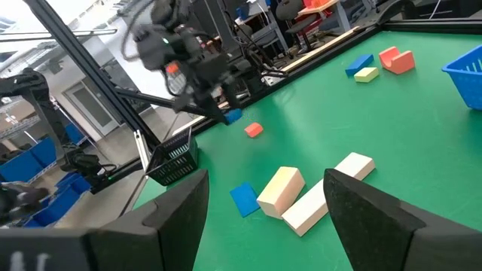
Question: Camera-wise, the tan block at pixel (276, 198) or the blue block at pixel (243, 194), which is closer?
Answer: the tan block

